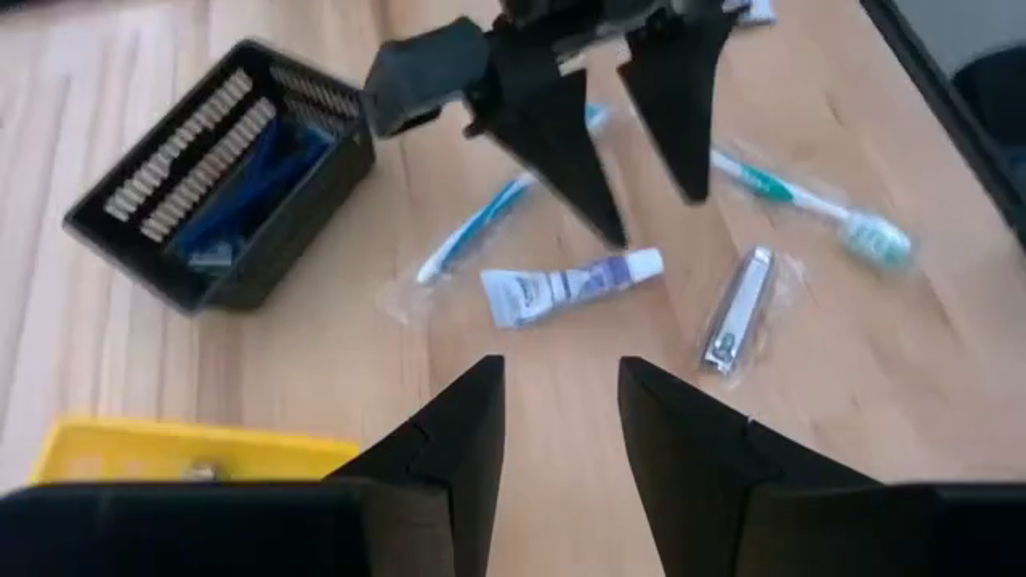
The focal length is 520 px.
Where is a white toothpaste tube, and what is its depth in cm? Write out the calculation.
Pixel: (569, 289)
Edges: (487, 300), (647, 279)
Apparent span = √((647 − 487)² + (300 − 279)²) = 161 px
True span ≈ 8.9 cm
Distance = focal length × true span / apparent span = 520 × 8.9 / 161 = 28.7 cm
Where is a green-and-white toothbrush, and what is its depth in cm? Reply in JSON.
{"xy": [818, 205], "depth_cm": 30.1}
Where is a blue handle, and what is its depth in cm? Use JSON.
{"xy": [507, 197], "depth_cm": 31.5}
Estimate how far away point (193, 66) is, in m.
0.396
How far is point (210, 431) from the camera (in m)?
0.230
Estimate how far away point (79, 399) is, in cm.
30.3
